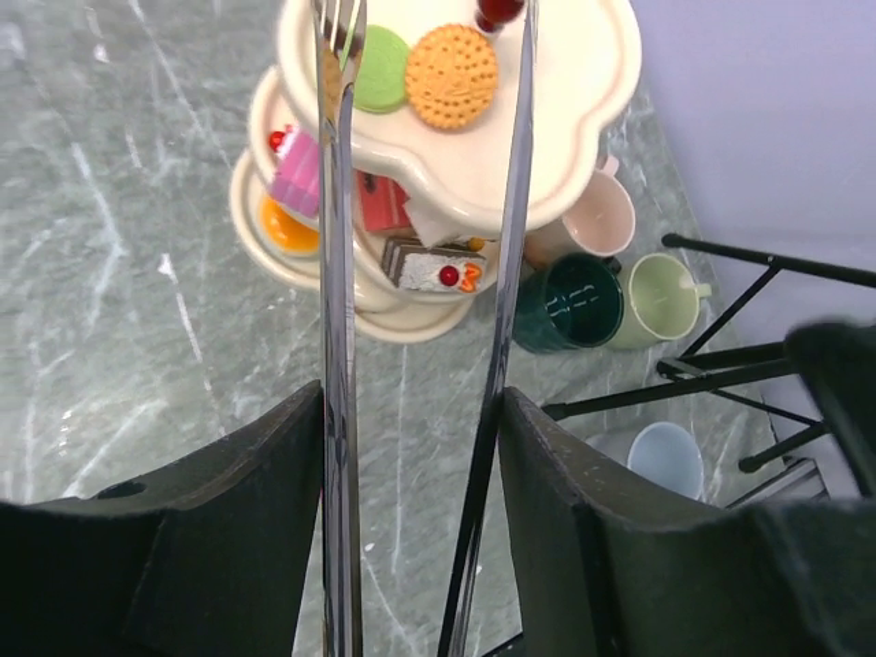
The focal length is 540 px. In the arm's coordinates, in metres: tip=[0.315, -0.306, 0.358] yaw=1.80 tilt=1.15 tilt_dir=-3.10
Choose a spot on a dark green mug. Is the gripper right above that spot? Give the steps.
Dark green mug: at (570, 301)
Going straight down, the gripper lands at: (277, 436)
Offset right in the picture ≈ 0.273 m
Offset up in the picture ≈ 0.141 m
Picture right, in the arm's axes = (cos(yaw), sin(yaw)) = (cos(1.80), sin(1.80)) = (-0.227, 0.974)
Picture up, in the arm's axes = (-sin(yaw), cos(yaw)) = (-0.974, -0.227)
Move = offset right × picture right + offset up × picture up = 0.273 × (-0.227, 0.974) + 0.141 × (-0.974, -0.227) = (-0.199, 0.234) m
Goal = tip + move = (0.315, -0.306) + (-0.199, 0.234) = (0.116, -0.072) m
Length of the move = √((-0.199)² + 0.234²) = 0.307 m
Lined up (within 0.02 m)? 0.307 ≥ 0.02, so no
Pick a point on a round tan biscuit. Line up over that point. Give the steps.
Round tan biscuit: at (452, 74)
Going straight down, the gripper lands at: (277, 436)
Offset right in the picture ≈ 0.041 m
Offset up in the picture ≈ 0.168 m
Picture right, in the arm's axes = (cos(yaw), sin(yaw)) = (cos(1.80), sin(1.80)) = (-0.227, 0.974)
Picture up, in the arm's axes = (-sin(yaw), cos(yaw)) = (-0.974, -0.227)
Move = offset right × picture right + offset up × picture up = 0.041 × (-0.227, 0.974) + 0.168 × (-0.974, -0.227) = (-0.173, 0.002) m
Goal = tip + move = (0.315, -0.306) + (-0.173, 0.002) = (0.142, -0.304) m
Length of the move = √((-0.173)² + 0.002²) = 0.173 m
Lined up to begin with (within 0.02 m)? 0.173 ≥ 0.02, so no
